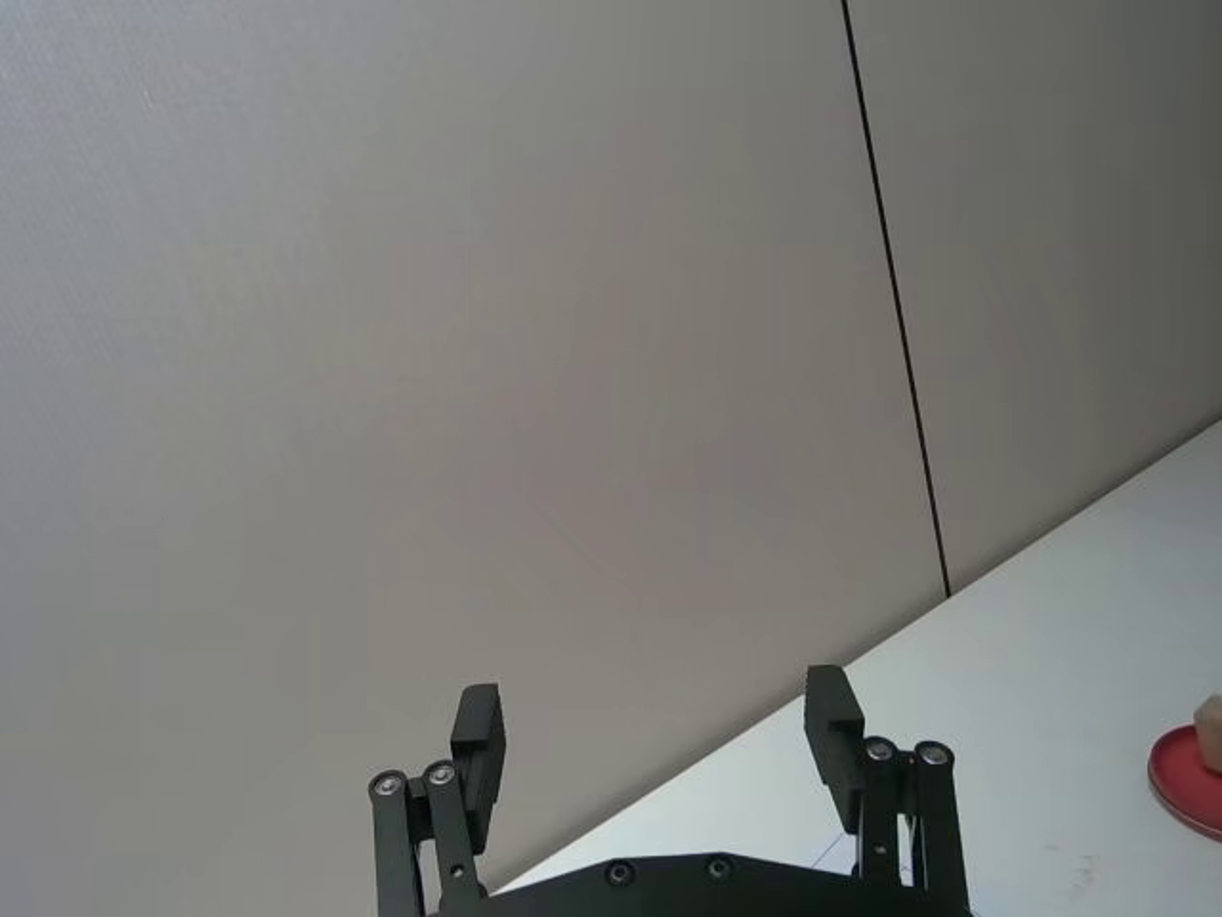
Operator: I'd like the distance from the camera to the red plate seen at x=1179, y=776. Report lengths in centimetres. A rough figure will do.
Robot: approximately 35 cm
